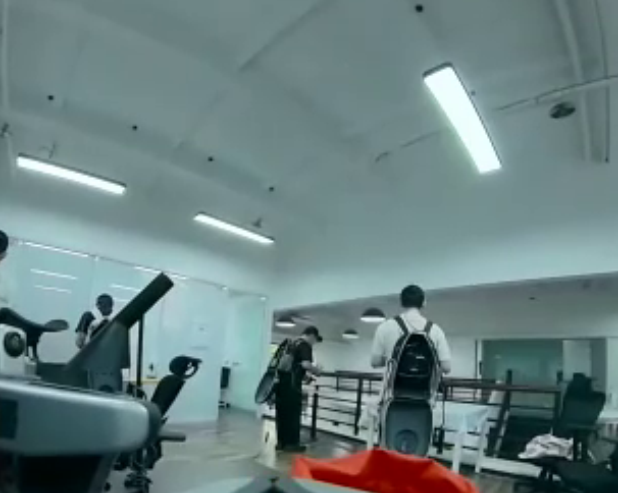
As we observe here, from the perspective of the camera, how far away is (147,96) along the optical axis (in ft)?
10.305

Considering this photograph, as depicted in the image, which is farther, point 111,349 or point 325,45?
point 325,45

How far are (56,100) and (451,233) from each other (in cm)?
502.4

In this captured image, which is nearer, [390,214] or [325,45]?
[325,45]

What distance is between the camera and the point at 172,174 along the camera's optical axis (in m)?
4.303

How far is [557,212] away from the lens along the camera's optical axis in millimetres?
3075

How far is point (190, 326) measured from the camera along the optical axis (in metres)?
4.663

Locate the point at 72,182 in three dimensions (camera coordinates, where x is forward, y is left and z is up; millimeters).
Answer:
(3937, 3429, 1143)

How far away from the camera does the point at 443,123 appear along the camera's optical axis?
10.760 feet

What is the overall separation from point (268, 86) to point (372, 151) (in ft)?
4.904

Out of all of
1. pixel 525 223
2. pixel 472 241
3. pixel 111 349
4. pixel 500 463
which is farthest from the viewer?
pixel 472 241

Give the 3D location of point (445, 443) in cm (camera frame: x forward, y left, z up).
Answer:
(306.9, -173.1, -226.9)

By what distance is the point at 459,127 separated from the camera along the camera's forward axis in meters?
2.195

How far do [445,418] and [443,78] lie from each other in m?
2.514

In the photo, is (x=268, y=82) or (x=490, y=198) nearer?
(x=268, y=82)

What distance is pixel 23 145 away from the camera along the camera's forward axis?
3209 mm

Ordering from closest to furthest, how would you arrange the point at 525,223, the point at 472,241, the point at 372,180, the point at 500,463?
the point at 500,463
the point at 525,223
the point at 472,241
the point at 372,180

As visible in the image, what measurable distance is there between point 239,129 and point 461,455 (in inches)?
183.90

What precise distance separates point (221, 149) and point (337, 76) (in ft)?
5.875

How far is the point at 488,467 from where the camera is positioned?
253.6cm

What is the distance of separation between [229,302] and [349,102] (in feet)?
12.486

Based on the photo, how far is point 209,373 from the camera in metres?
4.612

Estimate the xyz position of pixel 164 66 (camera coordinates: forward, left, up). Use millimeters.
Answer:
(2831, 1369, 1872)
